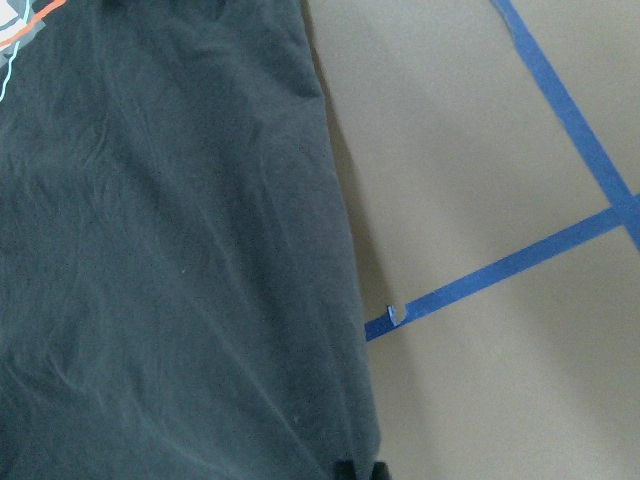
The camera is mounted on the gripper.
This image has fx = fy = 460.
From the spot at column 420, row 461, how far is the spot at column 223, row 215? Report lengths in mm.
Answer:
170
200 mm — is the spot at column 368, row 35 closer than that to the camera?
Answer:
no
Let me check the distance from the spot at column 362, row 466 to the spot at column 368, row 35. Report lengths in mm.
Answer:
230
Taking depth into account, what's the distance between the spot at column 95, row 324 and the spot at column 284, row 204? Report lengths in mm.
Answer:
157
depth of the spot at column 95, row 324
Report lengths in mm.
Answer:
297
